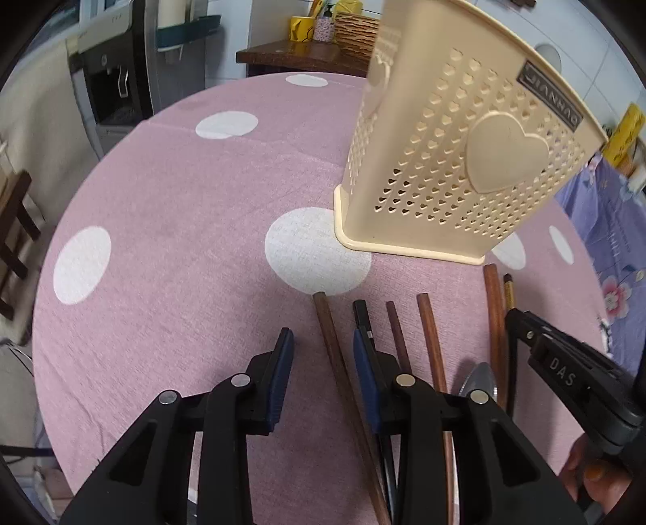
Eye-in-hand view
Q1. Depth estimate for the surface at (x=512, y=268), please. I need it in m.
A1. 0.187 meters

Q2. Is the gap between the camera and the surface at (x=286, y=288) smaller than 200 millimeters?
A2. yes

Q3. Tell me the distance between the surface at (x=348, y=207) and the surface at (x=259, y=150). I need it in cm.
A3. 11.6 centimeters

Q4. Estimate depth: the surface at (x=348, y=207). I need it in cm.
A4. 14.6 centimeters

